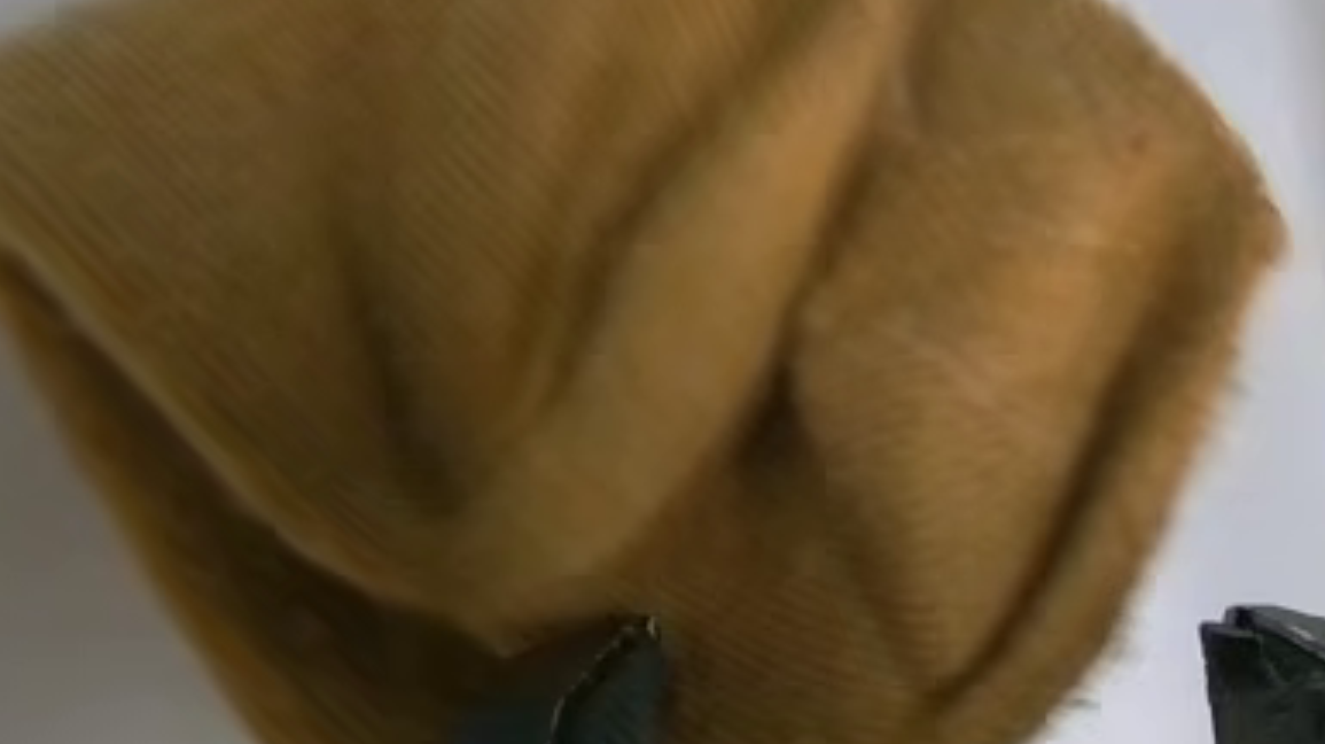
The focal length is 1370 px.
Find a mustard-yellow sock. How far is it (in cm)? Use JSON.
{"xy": [621, 284], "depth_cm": 9.4}
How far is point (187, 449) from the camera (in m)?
0.096
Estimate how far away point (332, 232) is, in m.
0.097
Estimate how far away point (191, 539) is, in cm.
9.7
